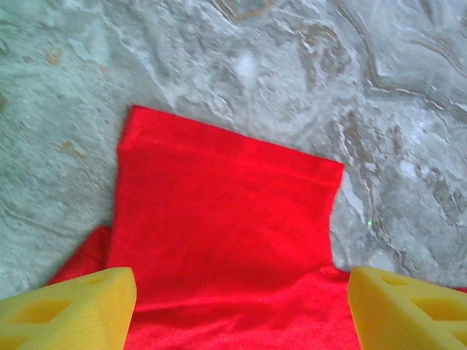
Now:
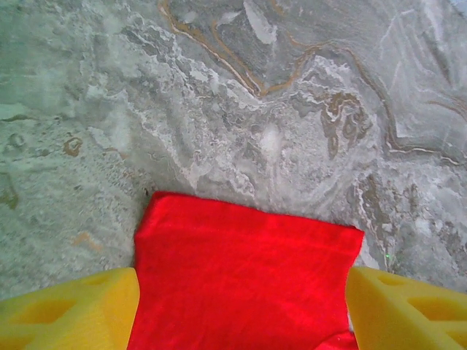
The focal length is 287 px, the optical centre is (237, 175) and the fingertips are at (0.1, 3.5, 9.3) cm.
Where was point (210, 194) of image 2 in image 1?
[189, 114]
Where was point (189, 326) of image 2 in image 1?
[173, 241]
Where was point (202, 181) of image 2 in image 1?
[180, 101]
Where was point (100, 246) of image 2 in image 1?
[84, 155]
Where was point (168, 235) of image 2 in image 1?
[149, 150]
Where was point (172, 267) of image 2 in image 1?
[154, 182]
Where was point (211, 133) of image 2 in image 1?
[187, 54]
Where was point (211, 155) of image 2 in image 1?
[189, 76]
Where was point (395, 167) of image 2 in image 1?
[377, 106]
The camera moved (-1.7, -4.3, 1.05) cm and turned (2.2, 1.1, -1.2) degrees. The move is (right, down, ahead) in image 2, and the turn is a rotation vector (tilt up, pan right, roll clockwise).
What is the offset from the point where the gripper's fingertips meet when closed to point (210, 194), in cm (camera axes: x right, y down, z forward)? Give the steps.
In image 1: (189, 114)
Lens distortion: small
Without the rotation = (189, 114) rotated by (-2.2, -1.1, 1.2) degrees = (185, 124)
Parallax in y = 124 − 194 = -70 px
Pixels from centre = 124 − 175 = -51 px
Depth = (focal length × move down − pixels from centre × move ahead) / parallax = (287 × (-4.3) − (-51) × 1.05) / (-70) = (-1234.1 − (-53.55)) / (-70) = -1180.55 / (-70) = 16.9 cm
Right of the camera = (x − centre x) × depth / focal length = (210 − 237) × 16.9 / 287 = -1.6 cm
Down from the camera = (y − centre y) × depth / focal length = (194 − 175) × 16.9 / 287 = 1.1 cm
Offset = (right, down, depth) − fingertips = (-1.6, 1.1, 16.9) − (0.1, 3.5, 9.3) = (-1.7, -2.4, 7.6) cm
Between the fingers? no
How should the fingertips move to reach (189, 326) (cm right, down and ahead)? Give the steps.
In image 1: (173, 241)
Lens distortion: small
Without the rotation = (173, 241) rotated by (-2.2, -1.1, 1.2) degrees = (165, 252)
Parallax in y = 252 − 326 = -74 px
Pixels from centre = 252 − 175 = 77 px
Depth = (focal length × move down − pixels from centre × move ahead) / parallax = (287 × (-4.3) − 77 × 1.05) / (-74) = (-1234.1 − 80.85) / (-74) = -1314.95 / (-74) = 17.8 cm
Right of the camera = (x − centre x) × depth / focal length = (189 − 237) × 17.8 / 287 = -3.0 cm
Down from the camera = (y − centre y) × depth / focal length = (326 − 175) × 17.8 / 287 = 9.4 cm
Offset = (right, down, depth) − fingertips = (-3.0, 9.4, 17.8) − (0.1, 3.5, 9.3) = (-3.1, 5.9, 8.5) cm
Between the fingers? no
